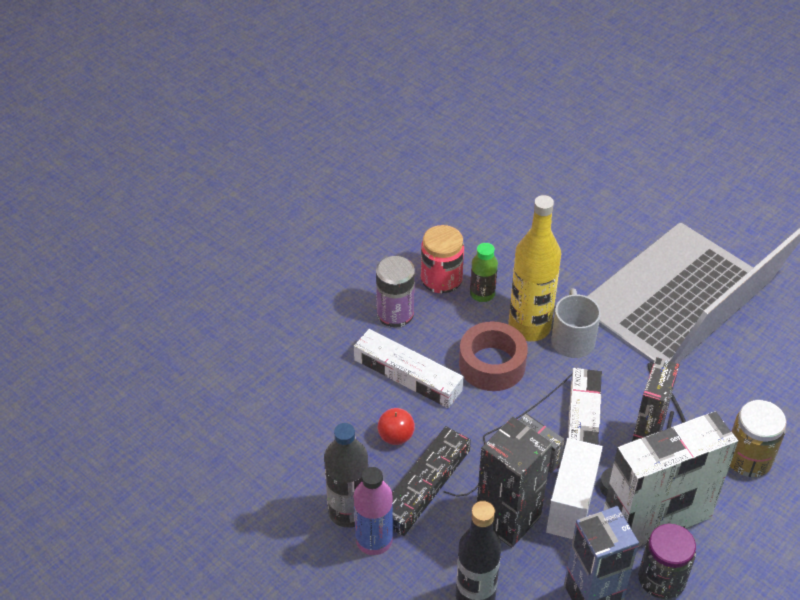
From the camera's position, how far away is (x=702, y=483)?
185.1 cm

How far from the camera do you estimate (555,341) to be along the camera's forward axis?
216.8 centimetres

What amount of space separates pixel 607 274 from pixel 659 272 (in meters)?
0.094

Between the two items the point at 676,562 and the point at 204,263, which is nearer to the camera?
the point at 676,562

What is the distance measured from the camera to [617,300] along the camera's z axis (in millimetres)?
2240

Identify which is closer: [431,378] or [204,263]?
[431,378]

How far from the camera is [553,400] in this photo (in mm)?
2106

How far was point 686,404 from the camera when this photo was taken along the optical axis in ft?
6.890

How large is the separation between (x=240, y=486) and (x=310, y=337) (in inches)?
12.79

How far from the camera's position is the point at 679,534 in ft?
5.944

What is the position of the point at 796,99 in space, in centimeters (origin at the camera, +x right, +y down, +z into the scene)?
(83.5, -42.2, 263.6)

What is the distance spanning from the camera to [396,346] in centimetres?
213.3

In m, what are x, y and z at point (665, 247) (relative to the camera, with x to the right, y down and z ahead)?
(0.494, -0.098, 2.329)

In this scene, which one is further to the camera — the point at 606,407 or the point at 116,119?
the point at 116,119

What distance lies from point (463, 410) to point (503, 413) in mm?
67

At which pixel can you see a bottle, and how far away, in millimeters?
(478,557), 1735 millimeters

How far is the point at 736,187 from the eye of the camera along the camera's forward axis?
8.055 ft

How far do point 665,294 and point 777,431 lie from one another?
1.319 ft
